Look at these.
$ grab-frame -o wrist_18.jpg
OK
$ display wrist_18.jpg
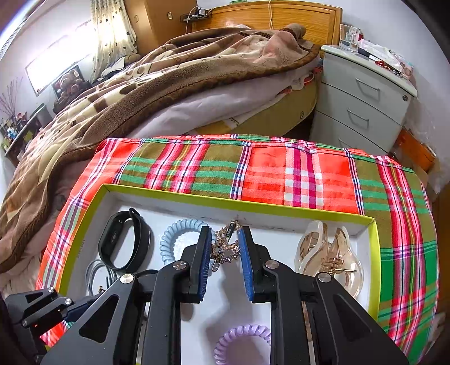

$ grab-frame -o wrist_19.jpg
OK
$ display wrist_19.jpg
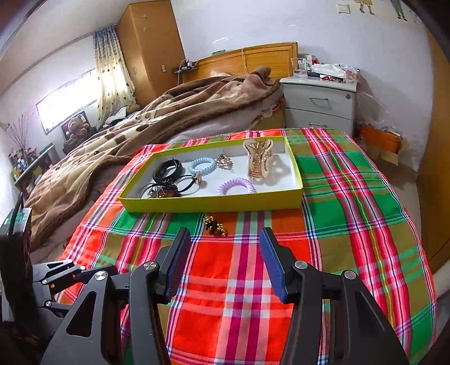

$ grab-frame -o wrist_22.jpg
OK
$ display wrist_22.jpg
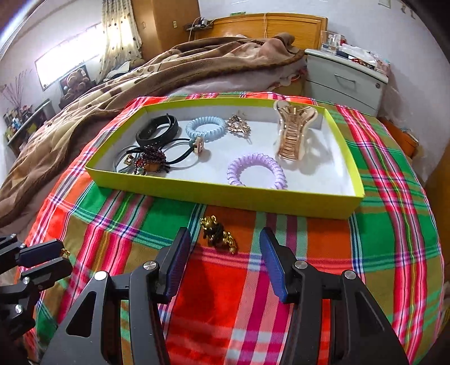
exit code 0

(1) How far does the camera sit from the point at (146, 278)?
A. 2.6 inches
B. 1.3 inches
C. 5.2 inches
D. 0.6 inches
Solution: A
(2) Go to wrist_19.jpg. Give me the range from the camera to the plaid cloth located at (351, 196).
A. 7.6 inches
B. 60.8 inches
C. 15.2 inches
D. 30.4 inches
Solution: A
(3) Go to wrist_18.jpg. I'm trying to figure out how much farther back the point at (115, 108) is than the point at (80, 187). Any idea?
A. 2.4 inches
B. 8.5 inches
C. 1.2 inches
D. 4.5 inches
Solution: D
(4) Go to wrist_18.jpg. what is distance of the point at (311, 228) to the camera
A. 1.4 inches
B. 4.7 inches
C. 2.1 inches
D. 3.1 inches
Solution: B
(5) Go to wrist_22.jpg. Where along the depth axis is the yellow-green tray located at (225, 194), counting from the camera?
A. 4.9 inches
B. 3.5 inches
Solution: A
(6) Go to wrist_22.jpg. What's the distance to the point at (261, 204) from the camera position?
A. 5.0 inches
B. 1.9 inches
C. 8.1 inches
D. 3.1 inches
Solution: A
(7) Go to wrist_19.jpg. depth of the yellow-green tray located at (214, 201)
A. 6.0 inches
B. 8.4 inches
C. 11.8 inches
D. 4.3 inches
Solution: B
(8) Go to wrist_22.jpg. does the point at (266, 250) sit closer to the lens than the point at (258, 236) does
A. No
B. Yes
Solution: B
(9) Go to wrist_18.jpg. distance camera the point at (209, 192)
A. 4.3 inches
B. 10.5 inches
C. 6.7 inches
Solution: C
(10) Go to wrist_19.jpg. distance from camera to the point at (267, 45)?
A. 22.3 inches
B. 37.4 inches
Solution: B
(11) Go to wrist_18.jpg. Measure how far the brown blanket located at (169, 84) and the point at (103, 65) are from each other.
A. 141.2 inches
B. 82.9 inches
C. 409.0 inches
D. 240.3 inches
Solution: B
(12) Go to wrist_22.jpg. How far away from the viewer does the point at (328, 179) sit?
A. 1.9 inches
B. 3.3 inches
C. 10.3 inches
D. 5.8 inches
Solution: D
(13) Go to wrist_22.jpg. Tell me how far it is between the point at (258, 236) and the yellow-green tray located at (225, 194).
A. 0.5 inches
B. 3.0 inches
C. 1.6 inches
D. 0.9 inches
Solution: C
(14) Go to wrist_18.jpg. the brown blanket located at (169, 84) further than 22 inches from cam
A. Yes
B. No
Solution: B
